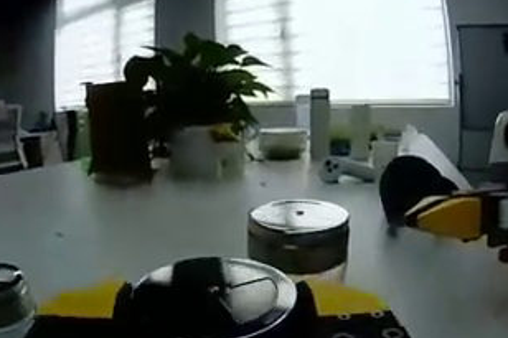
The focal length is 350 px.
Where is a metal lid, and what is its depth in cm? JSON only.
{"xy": [211, 315], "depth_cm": 8.8}
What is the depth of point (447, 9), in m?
1.782
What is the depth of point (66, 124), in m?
1.589
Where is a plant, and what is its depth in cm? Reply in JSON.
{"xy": [203, 84], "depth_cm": 86.7}
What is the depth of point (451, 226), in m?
0.214
